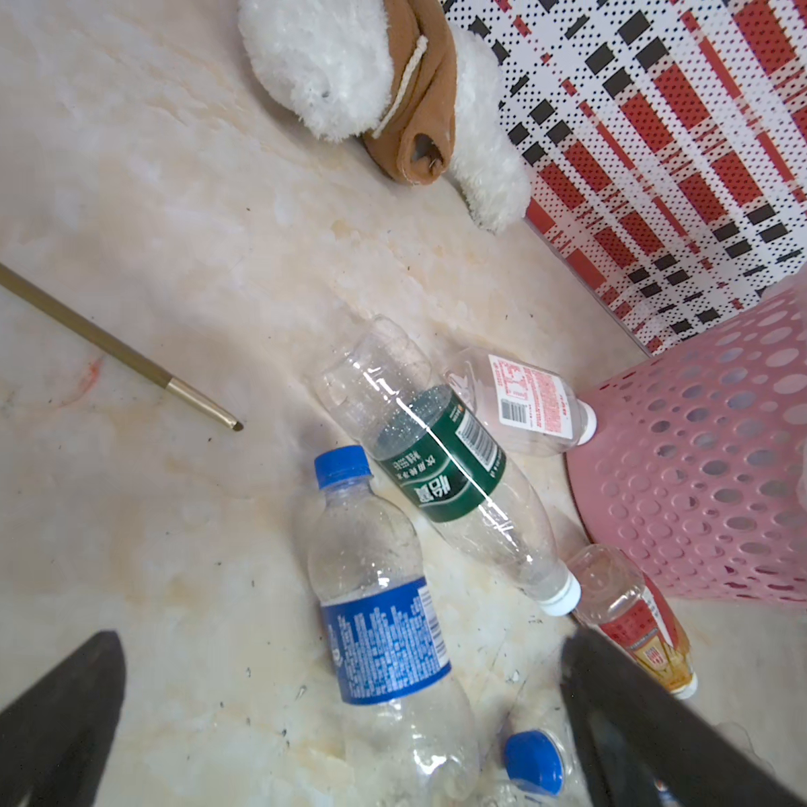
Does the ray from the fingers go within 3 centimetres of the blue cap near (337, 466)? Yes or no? no
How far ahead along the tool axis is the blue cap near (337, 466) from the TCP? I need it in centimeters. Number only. 14
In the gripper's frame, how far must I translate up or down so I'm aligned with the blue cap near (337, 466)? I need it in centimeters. down 5
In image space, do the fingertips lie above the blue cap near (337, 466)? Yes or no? no
